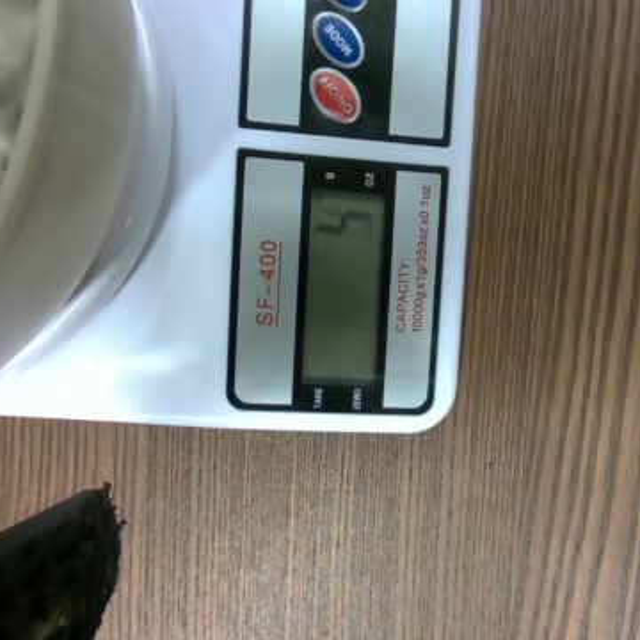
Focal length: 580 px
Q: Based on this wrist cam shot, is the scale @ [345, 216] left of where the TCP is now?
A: yes
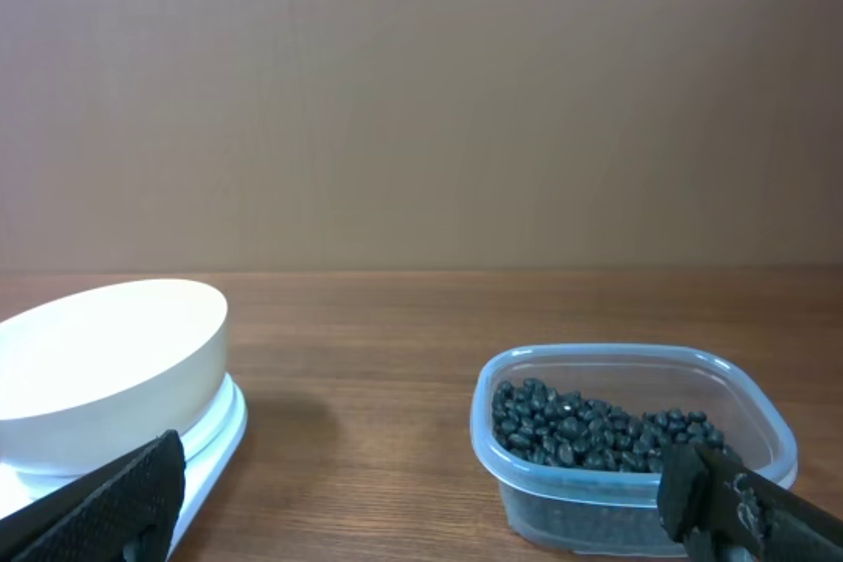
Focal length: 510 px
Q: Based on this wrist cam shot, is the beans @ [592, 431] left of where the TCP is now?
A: no
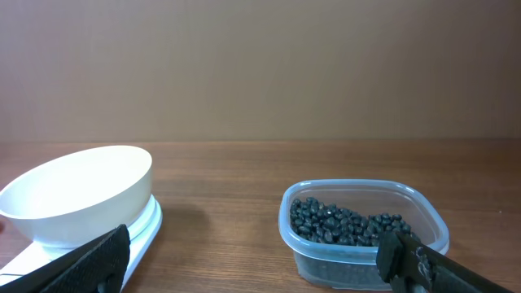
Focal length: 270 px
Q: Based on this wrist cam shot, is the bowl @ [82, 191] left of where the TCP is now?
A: yes
